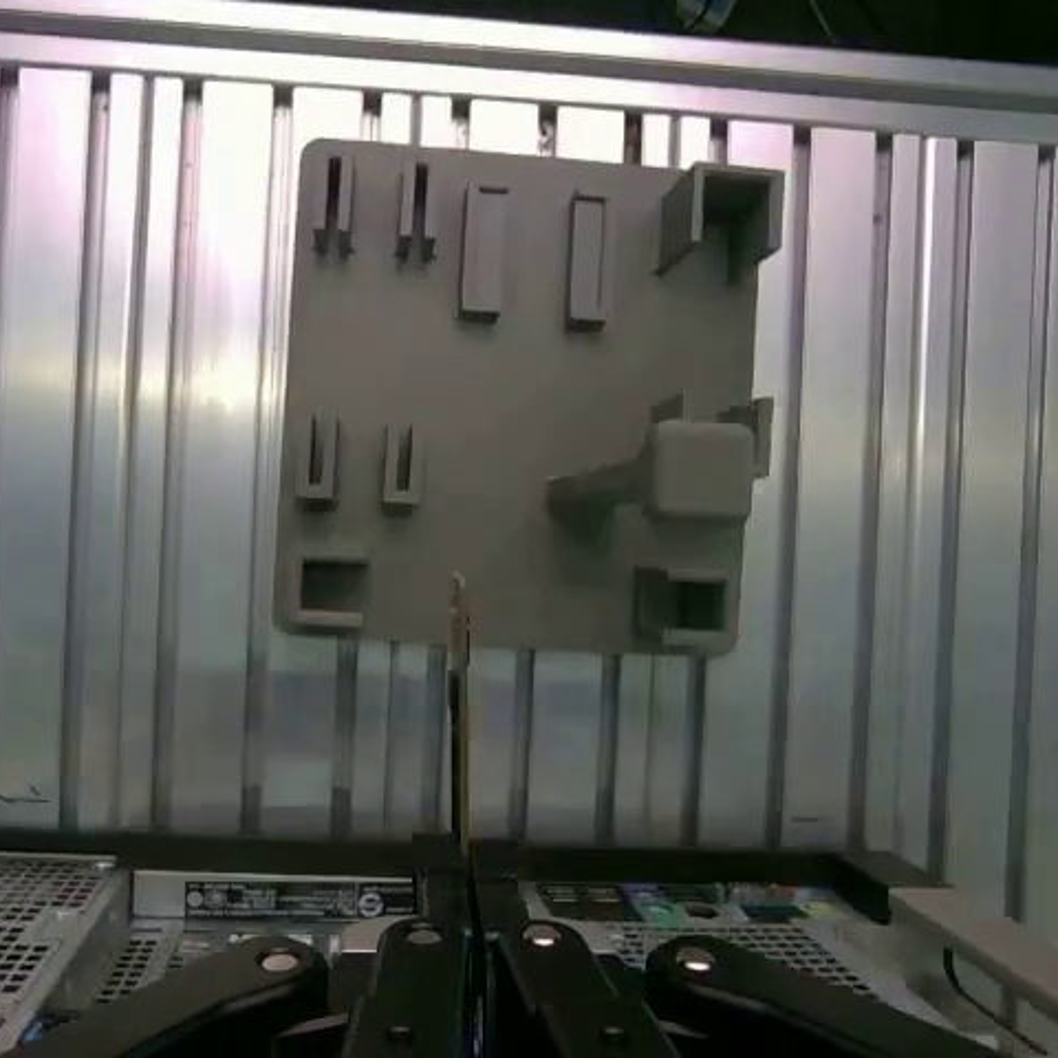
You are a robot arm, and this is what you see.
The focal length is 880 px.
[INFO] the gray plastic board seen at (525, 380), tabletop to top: 14.5 cm.
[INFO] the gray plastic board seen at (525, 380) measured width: 20.1 cm.
